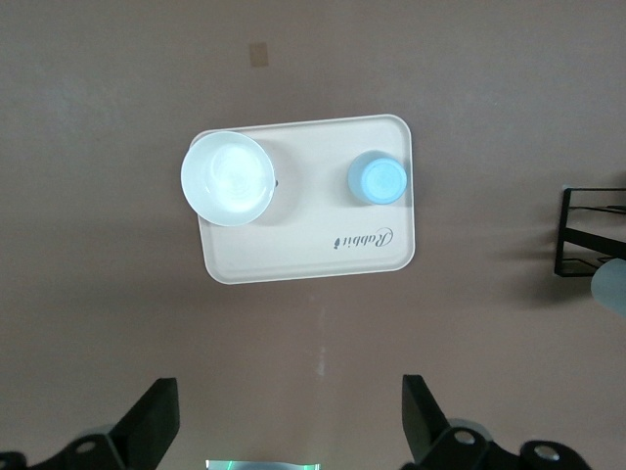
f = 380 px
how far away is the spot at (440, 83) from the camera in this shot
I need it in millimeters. about 511 millimeters
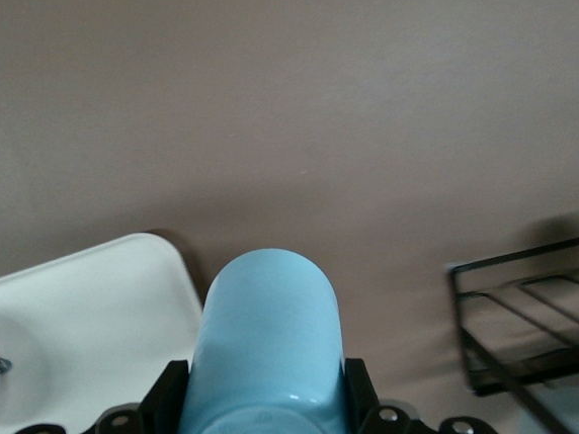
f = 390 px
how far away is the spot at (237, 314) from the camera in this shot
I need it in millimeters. about 148 millimeters
